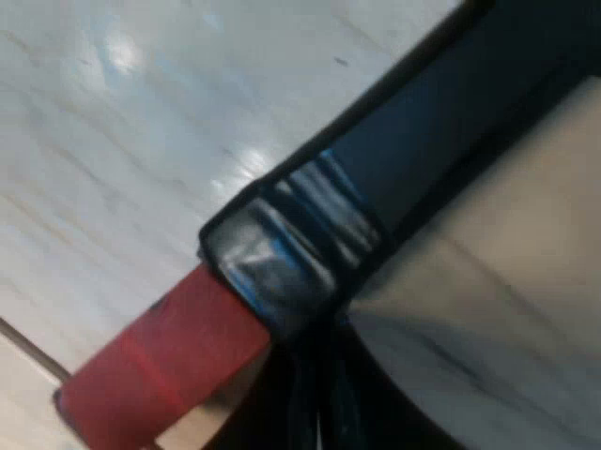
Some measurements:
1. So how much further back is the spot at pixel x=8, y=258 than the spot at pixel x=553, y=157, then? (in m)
0.039 m.
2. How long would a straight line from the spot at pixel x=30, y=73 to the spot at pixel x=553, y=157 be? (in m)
0.111 m.
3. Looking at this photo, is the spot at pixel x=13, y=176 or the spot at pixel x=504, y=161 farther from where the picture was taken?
The spot at pixel x=13, y=176.
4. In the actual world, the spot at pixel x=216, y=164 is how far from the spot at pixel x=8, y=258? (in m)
0.061 m.
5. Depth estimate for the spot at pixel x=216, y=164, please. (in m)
0.121 m.
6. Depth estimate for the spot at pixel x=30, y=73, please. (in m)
0.130 m.
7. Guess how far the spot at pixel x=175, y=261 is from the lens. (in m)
0.128 m.
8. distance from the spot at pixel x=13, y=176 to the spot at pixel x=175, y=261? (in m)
0.045 m.
